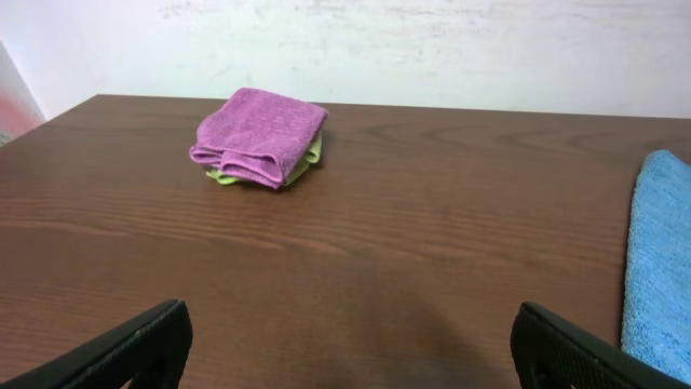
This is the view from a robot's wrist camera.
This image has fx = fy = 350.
Along the gripper's pointing direction, how far is the fingertip plane from the purple cloth near (255, 135)?
Answer:
31.5 cm
What is the depth value of the green cloth near (313, 155)?
Answer:
42.1 cm
Gripper needs to go left or right to reach the green cloth near (313, 155)?
Answer:
Left
How far left or right should I steer the arm to line up with the purple cloth near (255, 135)?
Answer:
10.6 cm left
